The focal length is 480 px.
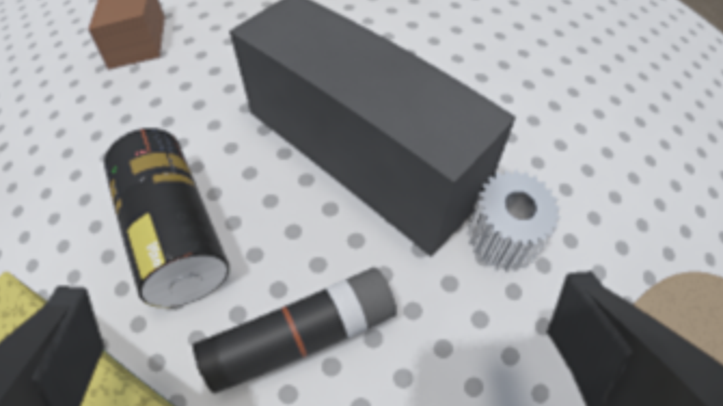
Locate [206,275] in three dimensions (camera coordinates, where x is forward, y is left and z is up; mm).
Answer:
(154, 51, -24)

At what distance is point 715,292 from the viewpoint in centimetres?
16.2

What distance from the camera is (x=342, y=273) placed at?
17.2 cm

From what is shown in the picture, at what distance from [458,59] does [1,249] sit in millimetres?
238

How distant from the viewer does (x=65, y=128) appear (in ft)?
0.692

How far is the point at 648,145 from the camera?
8.13 inches

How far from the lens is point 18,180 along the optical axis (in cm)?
19.4

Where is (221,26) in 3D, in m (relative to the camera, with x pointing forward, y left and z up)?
(0.250, 0.076, 0.099)

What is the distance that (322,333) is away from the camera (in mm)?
144

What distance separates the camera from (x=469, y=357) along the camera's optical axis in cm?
15.6

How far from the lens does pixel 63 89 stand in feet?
0.745
